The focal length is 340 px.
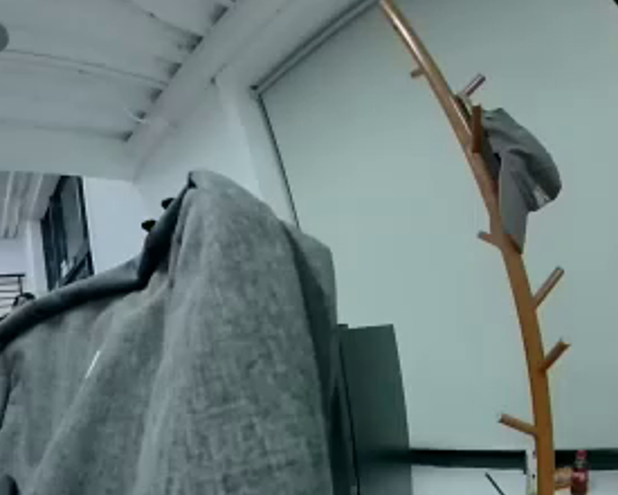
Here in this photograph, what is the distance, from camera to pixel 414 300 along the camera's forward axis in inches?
59.17

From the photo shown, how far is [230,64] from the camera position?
1.995 metres

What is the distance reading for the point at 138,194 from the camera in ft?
8.508

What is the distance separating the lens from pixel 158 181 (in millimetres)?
2412

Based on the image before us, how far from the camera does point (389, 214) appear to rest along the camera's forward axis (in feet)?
5.298

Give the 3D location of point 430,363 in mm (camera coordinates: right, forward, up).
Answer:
(525, 1420, -446)

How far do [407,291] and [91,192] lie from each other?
129.25 inches

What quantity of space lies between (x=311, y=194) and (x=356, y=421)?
1326 millimetres

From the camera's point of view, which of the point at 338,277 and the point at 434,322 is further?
the point at 338,277

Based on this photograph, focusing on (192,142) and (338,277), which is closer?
(338,277)

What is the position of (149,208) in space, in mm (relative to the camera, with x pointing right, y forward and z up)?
(-1165, 2468, 354)

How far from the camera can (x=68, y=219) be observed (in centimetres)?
462.6

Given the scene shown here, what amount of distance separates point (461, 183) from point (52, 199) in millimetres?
6361

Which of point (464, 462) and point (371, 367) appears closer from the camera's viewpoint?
point (371, 367)

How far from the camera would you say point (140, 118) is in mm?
2363

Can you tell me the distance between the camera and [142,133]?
2.403 metres

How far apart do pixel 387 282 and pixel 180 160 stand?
153.2 centimetres

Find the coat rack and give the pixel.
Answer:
(529, 320)
